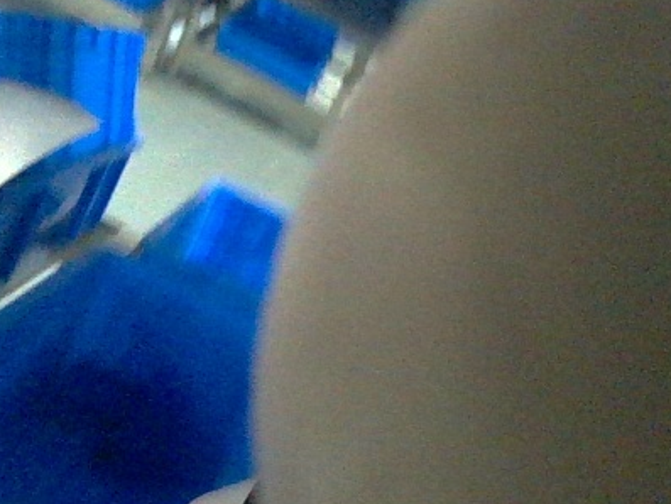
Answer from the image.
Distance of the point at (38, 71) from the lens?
0.66 metres from the camera.

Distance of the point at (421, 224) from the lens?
0.07 metres from the camera.

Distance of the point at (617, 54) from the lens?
0.07 metres from the camera.

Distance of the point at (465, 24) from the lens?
0.08 metres from the camera.

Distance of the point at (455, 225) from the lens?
0.06 metres from the camera.

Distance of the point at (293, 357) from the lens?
0.08 metres from the camera.

